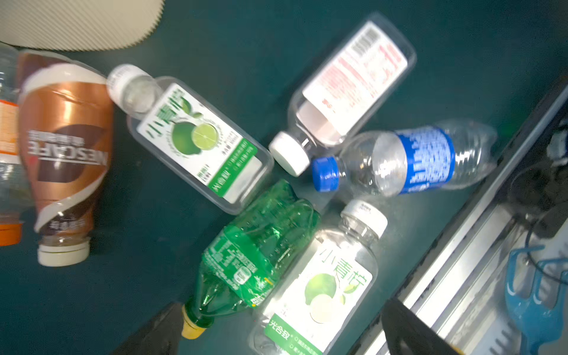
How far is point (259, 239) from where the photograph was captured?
0.563 ft

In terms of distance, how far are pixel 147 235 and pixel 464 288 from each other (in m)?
0.35

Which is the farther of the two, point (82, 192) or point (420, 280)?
point (420, 280)

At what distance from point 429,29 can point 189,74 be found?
0.29 metres

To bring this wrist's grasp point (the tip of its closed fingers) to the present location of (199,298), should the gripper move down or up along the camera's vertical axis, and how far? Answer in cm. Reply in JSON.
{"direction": "down", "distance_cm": 3.7}

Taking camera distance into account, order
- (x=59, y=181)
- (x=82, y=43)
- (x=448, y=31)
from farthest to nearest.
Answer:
1. (x=448, y=31)
2. (x=82, y=43)
3. (x=59, y=181)

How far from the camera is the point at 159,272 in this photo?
204 mm

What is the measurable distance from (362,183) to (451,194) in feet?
0.44

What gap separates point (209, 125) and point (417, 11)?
0.28 meters

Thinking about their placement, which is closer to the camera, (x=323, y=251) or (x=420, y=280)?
(x=323, y=251)

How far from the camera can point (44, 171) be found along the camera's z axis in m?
0.15

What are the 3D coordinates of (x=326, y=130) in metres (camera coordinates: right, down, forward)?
(0.041, -0.051, 0.177)

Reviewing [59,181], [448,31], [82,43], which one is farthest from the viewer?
[448,31]

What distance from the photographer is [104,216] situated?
0.20 meters

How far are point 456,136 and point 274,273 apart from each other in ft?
0.64

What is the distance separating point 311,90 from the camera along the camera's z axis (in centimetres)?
17.8

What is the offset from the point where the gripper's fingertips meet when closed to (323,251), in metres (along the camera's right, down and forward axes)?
(0.038, -0.003, 0.079)

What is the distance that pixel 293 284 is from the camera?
0.562ft

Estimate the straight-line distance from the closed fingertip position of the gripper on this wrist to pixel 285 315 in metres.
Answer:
0.09

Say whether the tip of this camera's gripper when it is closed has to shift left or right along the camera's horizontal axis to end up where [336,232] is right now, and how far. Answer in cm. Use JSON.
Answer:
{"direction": "right", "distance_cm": 5.1}

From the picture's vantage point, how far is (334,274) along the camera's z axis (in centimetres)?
17.2

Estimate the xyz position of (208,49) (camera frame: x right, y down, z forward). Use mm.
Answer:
(-81, -149, 222)

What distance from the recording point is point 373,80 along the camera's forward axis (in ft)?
0.59

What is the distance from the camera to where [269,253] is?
0.560 ft

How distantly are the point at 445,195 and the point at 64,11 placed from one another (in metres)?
0.41

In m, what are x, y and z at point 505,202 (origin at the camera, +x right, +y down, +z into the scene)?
(0.259, 0.010, 0.228)

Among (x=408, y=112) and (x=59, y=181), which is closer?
(x=59, y=181)
